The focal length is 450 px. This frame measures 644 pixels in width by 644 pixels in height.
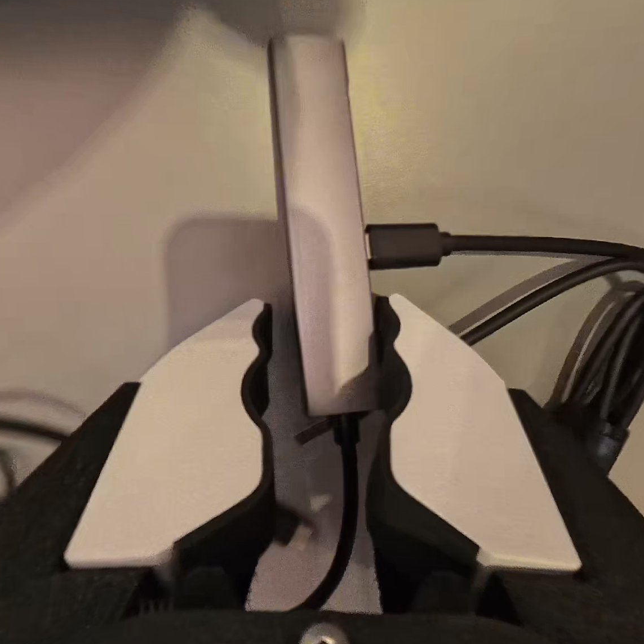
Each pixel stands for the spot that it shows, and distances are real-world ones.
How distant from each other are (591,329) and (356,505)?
0.11 meters

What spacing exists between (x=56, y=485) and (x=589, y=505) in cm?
8.3

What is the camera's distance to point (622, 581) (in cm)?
5.9

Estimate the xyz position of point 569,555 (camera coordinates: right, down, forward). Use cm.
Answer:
(3.5, 3.3, 6.2)

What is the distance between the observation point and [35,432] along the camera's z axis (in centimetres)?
15.9

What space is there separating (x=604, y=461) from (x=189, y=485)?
15.2 cm

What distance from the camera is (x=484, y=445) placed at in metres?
0.08

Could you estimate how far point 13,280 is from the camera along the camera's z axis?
148 mm

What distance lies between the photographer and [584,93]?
0.478ft

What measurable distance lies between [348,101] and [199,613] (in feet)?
0.40

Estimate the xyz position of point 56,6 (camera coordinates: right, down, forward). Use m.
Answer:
(-0.074, -0.087, 0.130)

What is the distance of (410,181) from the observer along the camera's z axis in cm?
14.9

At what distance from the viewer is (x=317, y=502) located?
17.8 centimetres

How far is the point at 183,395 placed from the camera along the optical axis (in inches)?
3.56

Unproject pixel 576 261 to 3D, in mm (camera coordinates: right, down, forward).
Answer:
(91, -21, 160)

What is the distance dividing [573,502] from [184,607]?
0.06m

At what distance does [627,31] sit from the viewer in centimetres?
14.2

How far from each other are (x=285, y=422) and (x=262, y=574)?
70 mm
